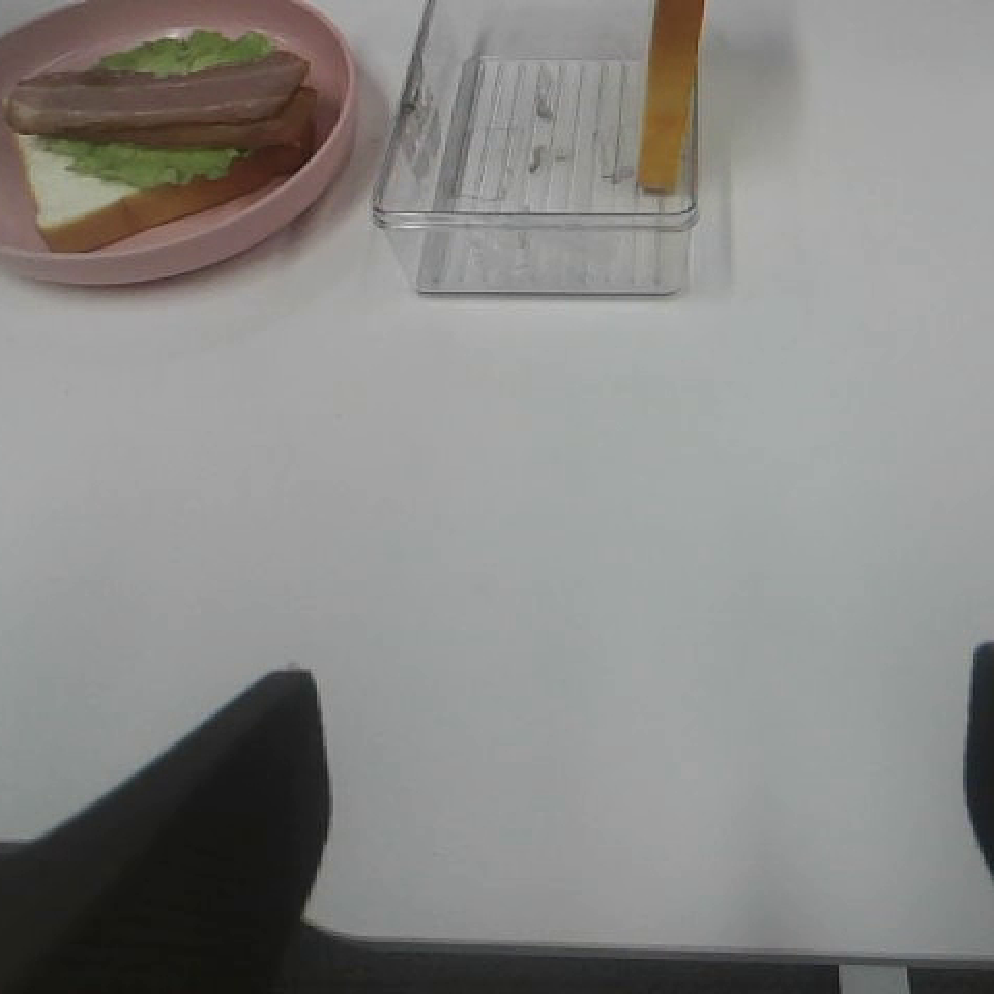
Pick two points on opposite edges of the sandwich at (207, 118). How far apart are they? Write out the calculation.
Real size ≈ 13.1 cm
Endpoints: (25, 174), (309, 88)
Size in pixels = sqrt((309 - 25)^2 + (174 - 88)^2) = 297 px
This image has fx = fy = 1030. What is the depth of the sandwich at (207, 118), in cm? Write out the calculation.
Depth = focal length * real size / size in pixels = 1030 * 13.1 / 297 = 45.4 cm
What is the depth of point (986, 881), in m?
0.308
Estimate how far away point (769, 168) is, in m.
0.490
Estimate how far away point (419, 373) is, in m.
0.425
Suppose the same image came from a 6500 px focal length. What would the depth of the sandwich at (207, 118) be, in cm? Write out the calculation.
Depth = focal length * real size / size in pixels = 6500 * 13.1 / 297 = 286.7 cm
